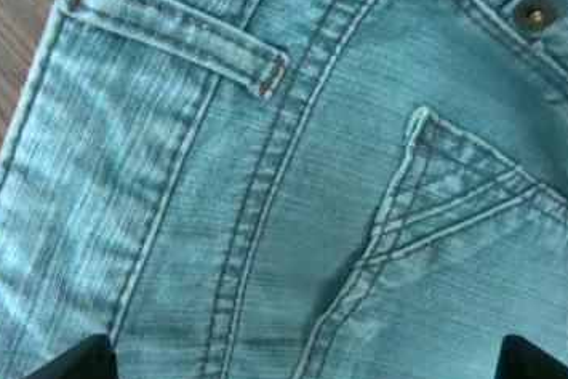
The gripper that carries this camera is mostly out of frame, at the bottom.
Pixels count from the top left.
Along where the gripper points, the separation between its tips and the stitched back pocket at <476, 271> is 92 millimetres.
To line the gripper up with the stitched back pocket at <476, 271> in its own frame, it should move 64 millimetres right and 46 millimetres down.
